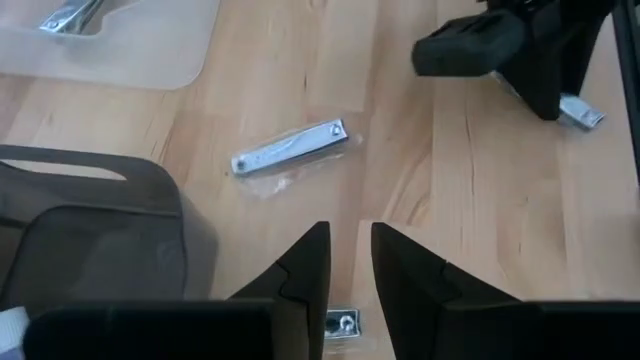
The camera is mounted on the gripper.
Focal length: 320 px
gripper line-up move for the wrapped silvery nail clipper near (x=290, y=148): 3 cm to the left / 0 cm up
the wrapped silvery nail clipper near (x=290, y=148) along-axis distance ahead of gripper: 12 cm
